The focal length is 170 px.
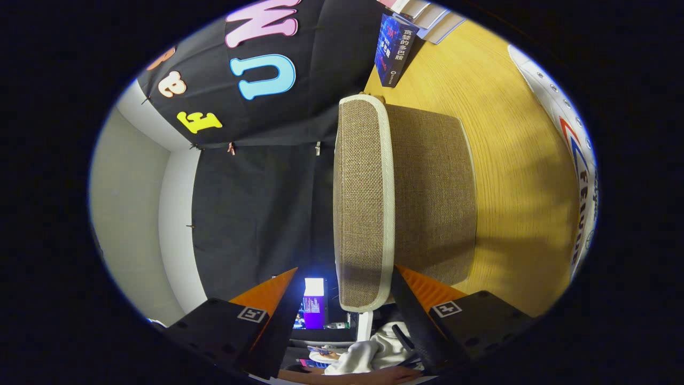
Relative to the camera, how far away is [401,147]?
0.540ft

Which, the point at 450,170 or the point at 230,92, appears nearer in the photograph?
the point at 450,170

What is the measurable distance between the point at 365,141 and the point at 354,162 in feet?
0.069

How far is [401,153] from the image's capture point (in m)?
0.164

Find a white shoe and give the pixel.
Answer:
(574, 144)

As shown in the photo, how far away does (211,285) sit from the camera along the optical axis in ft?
3.067

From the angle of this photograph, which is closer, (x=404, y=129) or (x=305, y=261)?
(x=404, y=129)

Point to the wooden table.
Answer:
(507, 176)

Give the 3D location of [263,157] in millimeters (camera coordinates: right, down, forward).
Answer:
(-616, -357, 1169)

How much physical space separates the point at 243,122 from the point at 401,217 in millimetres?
1232

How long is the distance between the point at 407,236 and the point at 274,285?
12.9 cm

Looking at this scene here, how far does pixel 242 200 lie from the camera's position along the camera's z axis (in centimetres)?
110.0

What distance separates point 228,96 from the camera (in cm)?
62.9

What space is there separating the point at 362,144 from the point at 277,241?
113.0 centimetres

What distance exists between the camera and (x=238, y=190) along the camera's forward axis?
3.633 ft

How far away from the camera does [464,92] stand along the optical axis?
176 mm

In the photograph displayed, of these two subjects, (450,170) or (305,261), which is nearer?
(450,170)

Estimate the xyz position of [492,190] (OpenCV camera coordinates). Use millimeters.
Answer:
(191, -13, 171)

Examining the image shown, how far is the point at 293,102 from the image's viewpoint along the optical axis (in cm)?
82.2
